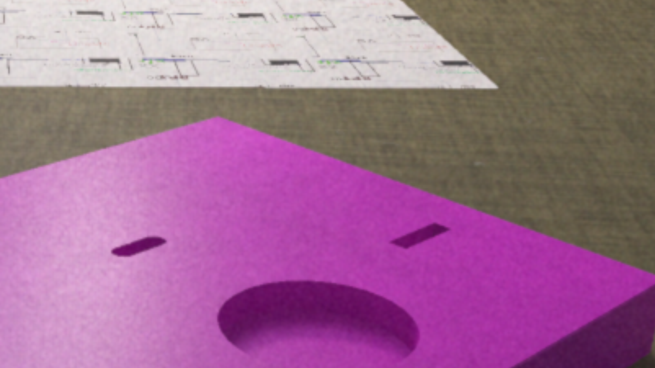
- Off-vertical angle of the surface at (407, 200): 90 degrees
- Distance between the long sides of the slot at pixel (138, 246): 6 mm
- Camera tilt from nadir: 69 degrees
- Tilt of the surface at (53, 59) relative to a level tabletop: 0 degrees
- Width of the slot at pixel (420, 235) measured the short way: 6 mm
